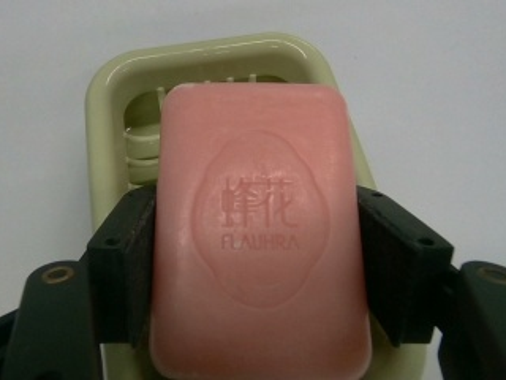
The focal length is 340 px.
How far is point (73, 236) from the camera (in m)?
0.127
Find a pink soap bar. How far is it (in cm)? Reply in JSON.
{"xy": [260, 317], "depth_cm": 7.4}
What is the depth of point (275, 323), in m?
0.074
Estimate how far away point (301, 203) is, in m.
0.079
